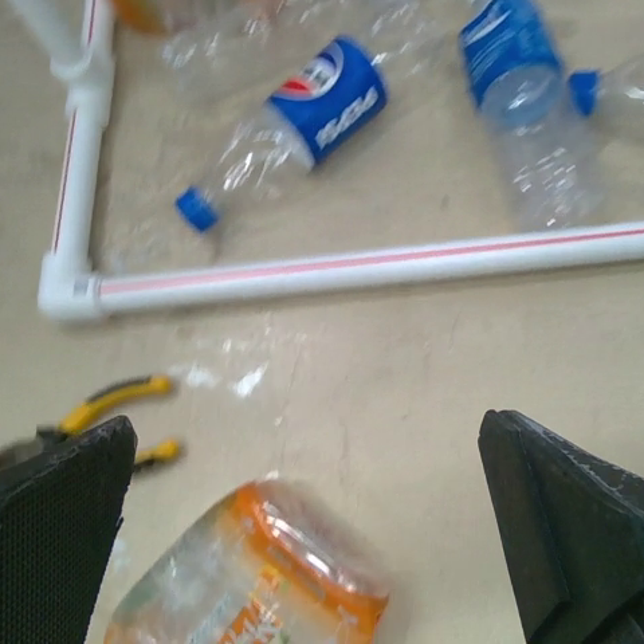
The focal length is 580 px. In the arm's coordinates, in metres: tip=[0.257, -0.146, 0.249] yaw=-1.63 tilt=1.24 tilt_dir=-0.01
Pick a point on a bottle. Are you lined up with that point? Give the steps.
Bottle: at (333, 97)
Spot straight below the gripper: (379, 508)
Error right in the image ≈ -0.023 m
Error up in the image ≈ 0.269 m
Image right, in the arm's axes = (cos(yaw), sin(yaw)) = (cos(-1.63), sin(-1.63)) = (-0.059, -0.998)
Image up, in the arm's axes = (-sin(yaw), cos(yaw)) = (0.998, -0.059)
Move = error right * image right + error up * image up = -0.023 * (-0.059, -0.998) + 0.269 * (0.998, -0.059) = (0.270, 0.007) m
New position = tip + move = (0.257, -0.146) + (0.270, 0.007) = (0.527, -0.139) m
Distance to move = sqrt(0.270^2 + 0.007^2) = 0.270 m
Lined up (within 0.02 m)? 0.270 >= 0.02, so no
